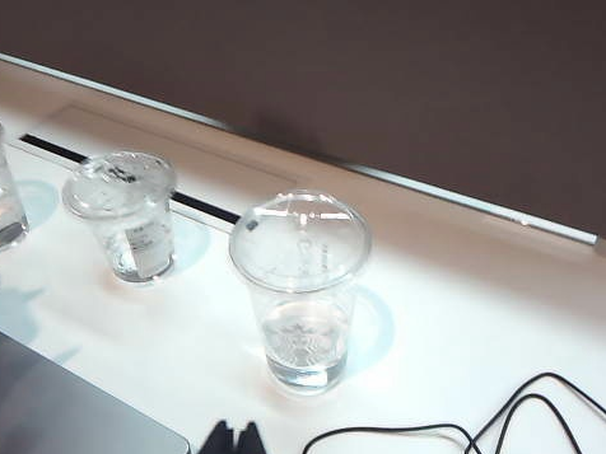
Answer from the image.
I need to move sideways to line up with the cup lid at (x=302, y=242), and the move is 0.009 metres to the right.
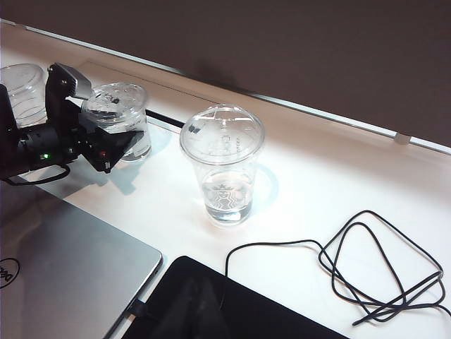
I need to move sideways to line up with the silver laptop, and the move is 0.172 metres to the left.
